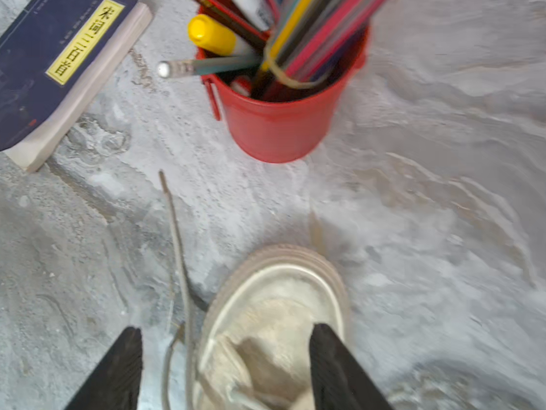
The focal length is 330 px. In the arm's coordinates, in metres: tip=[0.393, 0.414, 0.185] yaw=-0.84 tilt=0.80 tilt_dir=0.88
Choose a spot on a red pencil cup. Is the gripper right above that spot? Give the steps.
Red pencil cup: pixel (280, 124)
Where the gripper would land: (259, 307)
Gap right in the picture ≈ 0.019 m
Gap up in the picture ≈ 0.100 m
Picture right, in the arm's axes = (cos(yaw), sin(yaw)) = (cos(-0.84), sin(-0.84)) = (0.667, -0.745)
Picture up, in the arm's axes = (-sin(yaw), cos(yaw)) = (0.745, 0.667)
Move = gap right × picture right + gap up × picture up = 0.019 × (0.667, -0.745) + 0.100 × (0.745, 0.667) = (0.087, 0.053) m
New position = tip + move = (0.393, 0.414) + (0.087, 0.053) = (0.480, 0.467) m
Distance to move = √(0.087² + 0.053²) = 0.102 m
Lined up (within 0.02 m)? 0.102 ≥ 0.02, so no
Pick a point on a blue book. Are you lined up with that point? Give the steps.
Blue book: pixel (52, 56)
Where the gripper would land: (259, 307)
Gap right in the picture ≈ -0.200 m
Gap up in the picture ≈ 0.207 m
Picture right, in the arm's axes = (cos(yaw), sin(yaw)) = (cos(-0.84), sin(-0.84)) = (0.667, -0.745)
Picture up, in the arm's axes = (-sin(yaw), cos(yaw)) = (0.745, 0.667)
Move = gap right × picture right + gap up × picture up = -0.200 × (0.667, -0.745) + 0.207 × (0.745, 0.667) = (0.021, 0.287) m
New position = tip + move = (0.393, 0.414) + (0.021, 0.287) = (0.414, 0.701) m
Distance to move = √(0.021² + 0.287²) = 0.288 m
Lined up (within 0.02 m)? 0.288 ≥ 0.02, so no
